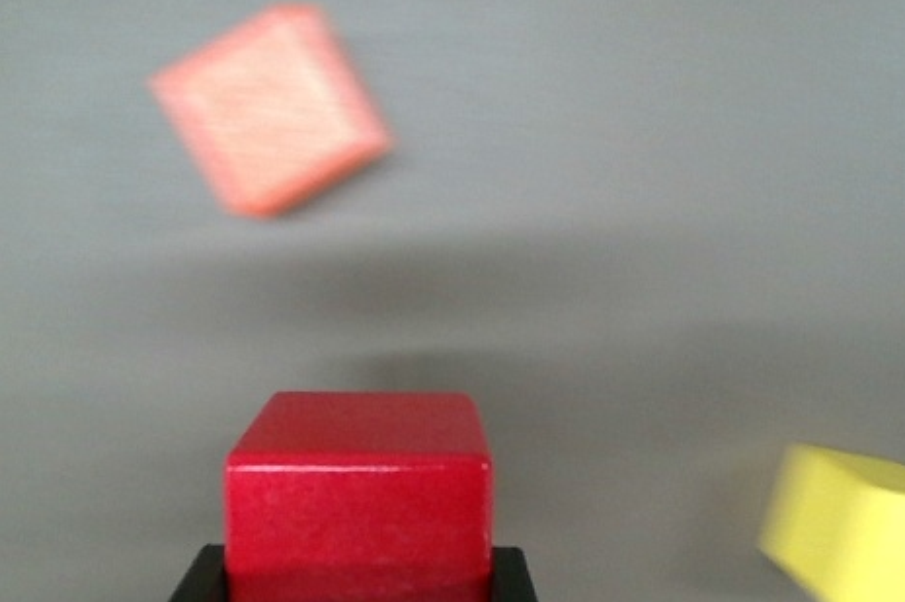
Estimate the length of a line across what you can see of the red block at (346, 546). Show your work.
Actual size: about 5.0 cm
Edge pixels: (227, 546), (490, 546)
Size in the image = 490 - 227 = 263 px
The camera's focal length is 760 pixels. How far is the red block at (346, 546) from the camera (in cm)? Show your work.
Distance = focal length * actual size / size in the image = 760 * 5.0 / 263 = 14.4 cm
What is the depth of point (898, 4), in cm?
28.5
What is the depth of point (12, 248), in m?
0.279
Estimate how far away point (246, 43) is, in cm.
23.6
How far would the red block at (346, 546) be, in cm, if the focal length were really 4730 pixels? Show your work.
Distance = focal length * actual size / size in the image = 4730 * 5.0 / 263 = 89.9 cm
